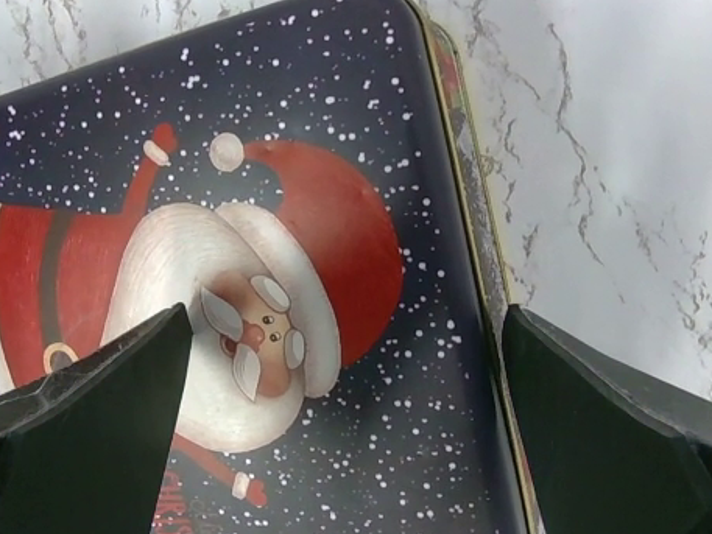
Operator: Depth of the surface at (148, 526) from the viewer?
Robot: 12.3cm.
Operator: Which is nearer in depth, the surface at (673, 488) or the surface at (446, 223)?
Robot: The surface at (673, 488).
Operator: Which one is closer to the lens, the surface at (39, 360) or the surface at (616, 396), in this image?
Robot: The surface at (616, 396).
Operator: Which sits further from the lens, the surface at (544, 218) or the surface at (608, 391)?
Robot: The surface at (544, 218).
